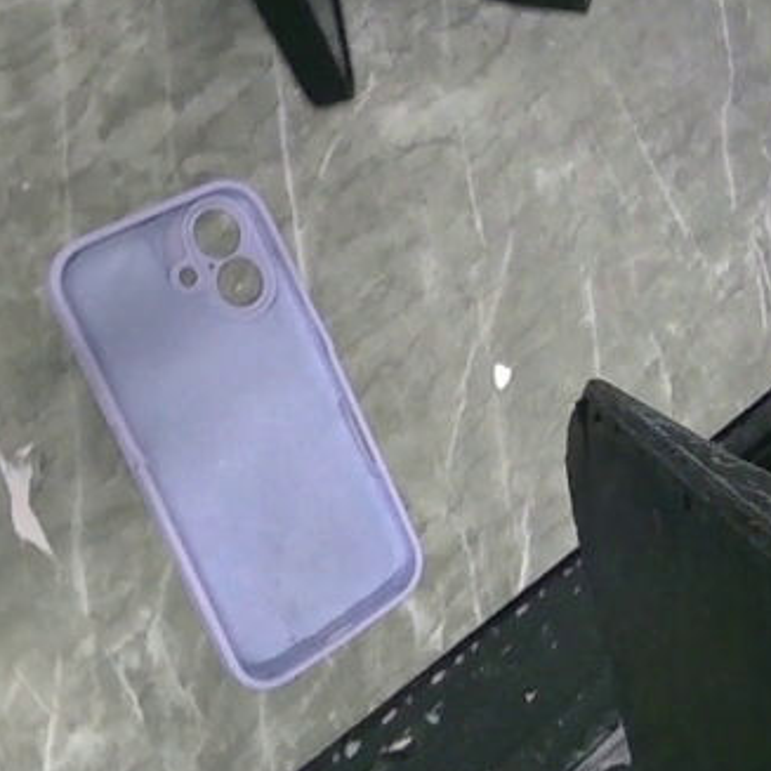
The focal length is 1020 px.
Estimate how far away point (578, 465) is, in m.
0.143
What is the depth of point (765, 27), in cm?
47.4
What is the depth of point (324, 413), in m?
0.341
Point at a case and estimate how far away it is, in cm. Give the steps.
Pixel: (274, 390)
Edges: (138, 212), (343, 642)
Apparent size = √((343 - 138)² + (642 - 212)²) = 476 px
Physical size ≈ 15.4 cm
Depth = focal length · physical size / apparent size = 1020 · 15.4 / 476 = 33.0 cm
